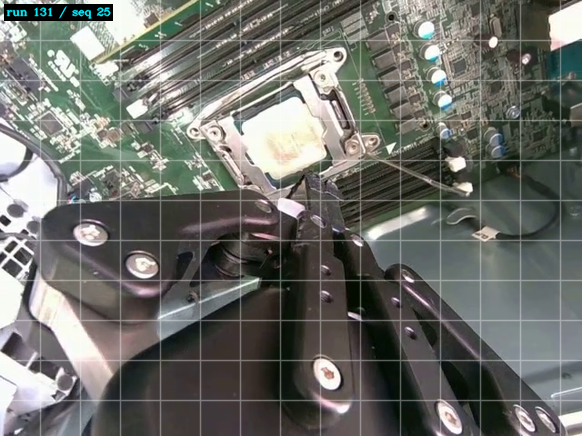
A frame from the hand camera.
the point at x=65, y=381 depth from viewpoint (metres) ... 0.248
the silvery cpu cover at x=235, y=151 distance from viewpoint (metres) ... 0.220
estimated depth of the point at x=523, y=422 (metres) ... 0.076
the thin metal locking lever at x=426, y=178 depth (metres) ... 0.234
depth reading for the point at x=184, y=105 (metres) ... 0.207
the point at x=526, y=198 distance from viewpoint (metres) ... 0.217
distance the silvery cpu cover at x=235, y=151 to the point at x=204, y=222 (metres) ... 0.136
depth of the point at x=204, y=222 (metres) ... 0.091
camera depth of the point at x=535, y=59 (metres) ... 0.197
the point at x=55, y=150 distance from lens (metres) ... 0.224
